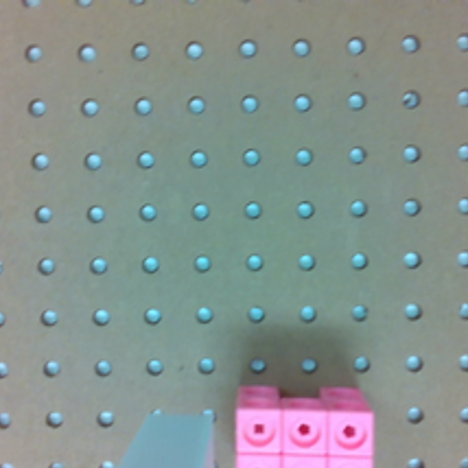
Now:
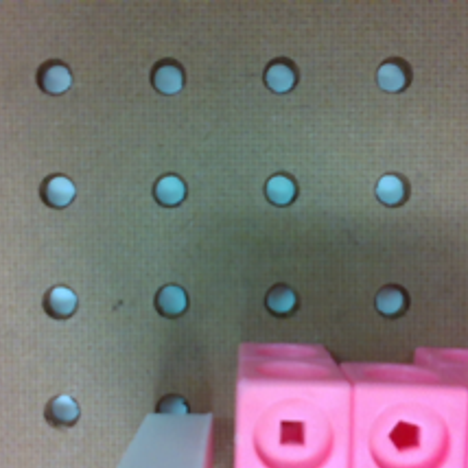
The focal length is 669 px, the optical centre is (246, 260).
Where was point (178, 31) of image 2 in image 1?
[208, 243]
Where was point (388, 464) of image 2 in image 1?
[297, 441]
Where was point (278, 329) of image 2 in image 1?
[256, 379]
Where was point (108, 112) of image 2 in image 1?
[176, 280]
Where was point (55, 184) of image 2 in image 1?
[150, 312]
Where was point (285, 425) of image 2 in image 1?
[256, 425]
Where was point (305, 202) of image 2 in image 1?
[267, 320]
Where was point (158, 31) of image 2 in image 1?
[199, 244]
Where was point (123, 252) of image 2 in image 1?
[183, 344]
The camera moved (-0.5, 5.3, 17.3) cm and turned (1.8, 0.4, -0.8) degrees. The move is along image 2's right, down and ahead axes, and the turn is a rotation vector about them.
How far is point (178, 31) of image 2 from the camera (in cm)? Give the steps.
Match in image 1: (208, 243)
Lens distortion: small
With the camera's turn undone = (208, 243) rotated by (-1.8, -0.4, 0.8) degrees = (203, 263)
Shift in y = 263 - 31 = 232 px
Pixels from centre = 263 - 260 = 3 px
Depth = (focal length * move down - pixels from centre * move ahead) / shift = (669 * 5.3 - 3 * 17.3) / 232 = (3545.7 - 51.9) / 232 = 3493.8 / 232 = 15.1 cm
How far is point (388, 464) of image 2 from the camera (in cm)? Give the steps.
Match in image 1: (297, 441)
Lens distortion: small
With the camera's turn undone = (297, 441) rotated by (-1.8, -0.4, 0.8) degrees = (290, 464)
Shift in x = 290 - 388 = -98 px
Pixels from centre = 290 - 246 = 44 px
Depth = (focal length * move right - pixels from centre * move ahead) / shift = (669 * (-0.5) - 44 * 17.3) / (-98) = (-334.5 - 761.2) / (-98) = -1095.7 / (-98) = 11.2 cm
